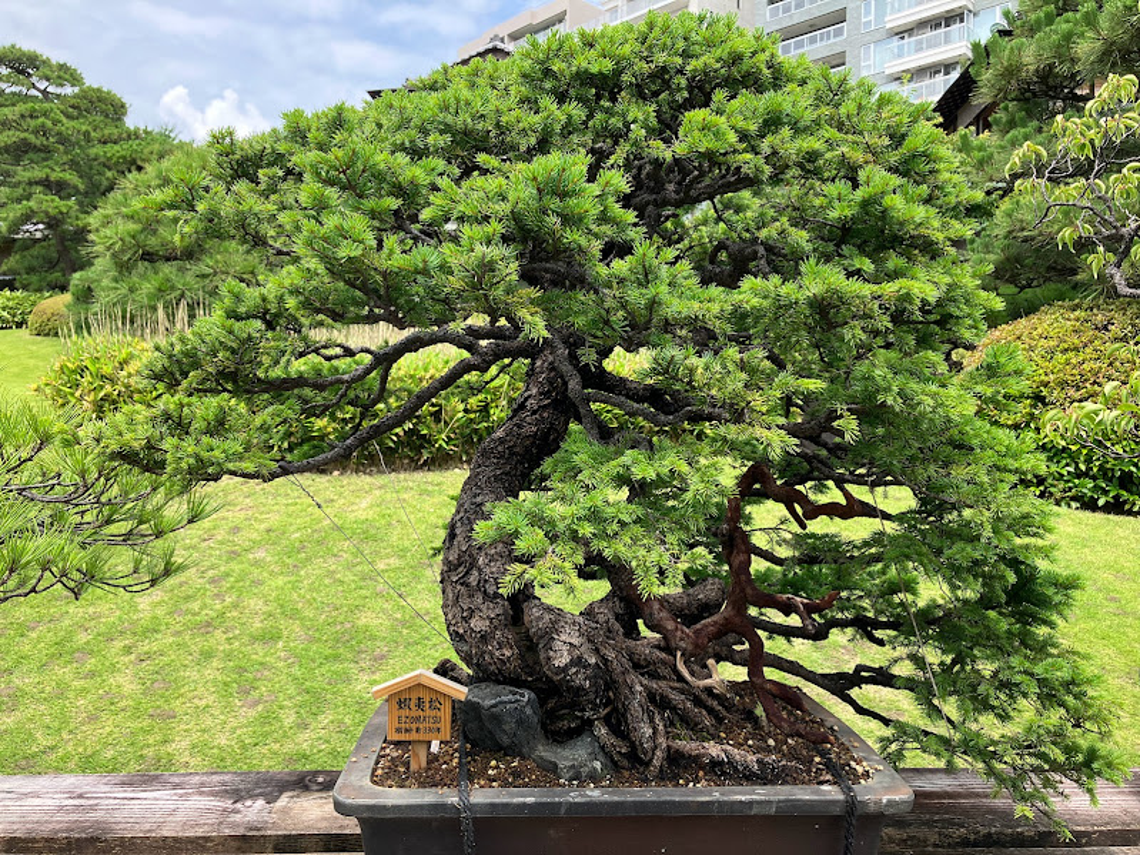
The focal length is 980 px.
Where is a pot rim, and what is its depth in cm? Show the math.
Pixel: (619, 800)
Edge pixels: (333, 791), (911, 791)
Size in the image = 911 - 333 = 578 px
Actual size ≈ 66.0 cm
Distance = focal length * actual size / size in the image = 980 * 66.0 / 578 = 111.9 cm
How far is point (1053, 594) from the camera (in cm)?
130.7
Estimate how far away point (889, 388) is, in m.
1.128
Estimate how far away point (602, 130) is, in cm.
132.7
